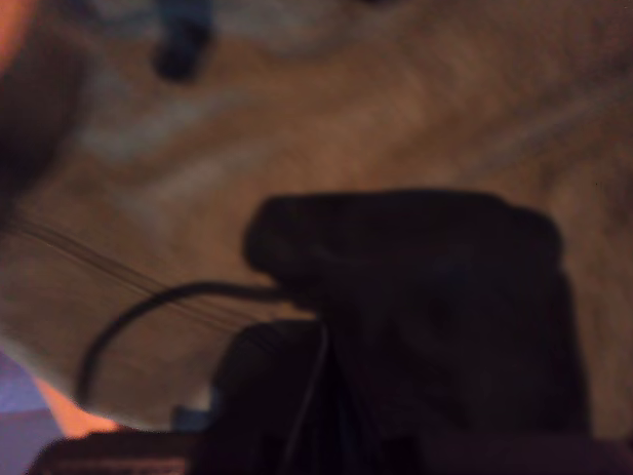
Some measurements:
- Need the closer of the spot at pixel (372, 106) and the spot at pixel (468, 425) to the camera.
- The spot at pixel (468, 425)
- Straight-line distance, the spot at pixel (266, 140) to the spot at pixel (222, 47)? Round it.
- Around 0.04 meters
- How far from the camera would you say the spot at pixel (170, 191) is? Round it.
- Around 0.16 meters
- Which is further off, the spot at pixel (611, 137) or the spot at pixel (222, 47)?
- The spot at pixel (222, 47)
- Need depth of the spot at pixel (266, 140) from the camera. Round it.
- Around 0.16 meters
- Depth reading at the spot at pixel (461, 149)? Round it.
- Around 0.14 meters
